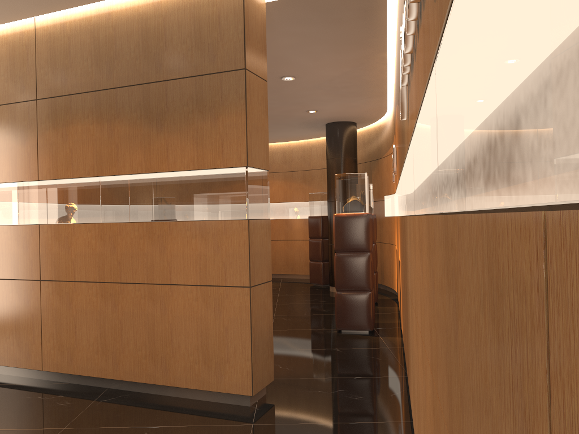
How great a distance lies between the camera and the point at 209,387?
395 centimetres

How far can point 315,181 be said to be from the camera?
465 inches

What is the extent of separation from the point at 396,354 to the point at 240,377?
2.08 metres

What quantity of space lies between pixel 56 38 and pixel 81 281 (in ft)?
7.23

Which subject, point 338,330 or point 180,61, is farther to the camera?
point 338,330

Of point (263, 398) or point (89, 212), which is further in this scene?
point (89, 212)

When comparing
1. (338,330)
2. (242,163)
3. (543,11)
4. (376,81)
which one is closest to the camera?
(543,11)

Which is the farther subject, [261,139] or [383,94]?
[383,94]

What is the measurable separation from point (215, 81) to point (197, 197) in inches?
36.2

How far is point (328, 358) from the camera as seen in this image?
5158mm

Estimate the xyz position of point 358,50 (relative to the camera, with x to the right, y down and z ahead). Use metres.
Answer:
(0.77, -1.86, 5.60)

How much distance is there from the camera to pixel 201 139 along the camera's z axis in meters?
3.97

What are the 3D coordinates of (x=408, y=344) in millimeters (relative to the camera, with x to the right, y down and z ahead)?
(895, 959, 3770)

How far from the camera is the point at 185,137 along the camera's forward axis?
4.02 metres

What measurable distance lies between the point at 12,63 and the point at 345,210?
3921mm

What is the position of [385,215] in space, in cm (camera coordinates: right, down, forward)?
(186, -3, 968)

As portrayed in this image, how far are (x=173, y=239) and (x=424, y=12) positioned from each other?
9.71 feet

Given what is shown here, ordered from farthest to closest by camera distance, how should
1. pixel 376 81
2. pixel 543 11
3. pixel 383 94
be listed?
pixel 383 94 > pixel 376 81 > pixel 543 11

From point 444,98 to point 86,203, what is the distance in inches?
154

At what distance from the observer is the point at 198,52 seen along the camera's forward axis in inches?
156

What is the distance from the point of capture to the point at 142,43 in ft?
13.7

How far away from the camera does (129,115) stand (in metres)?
4.23

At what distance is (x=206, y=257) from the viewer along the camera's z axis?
3.95 m
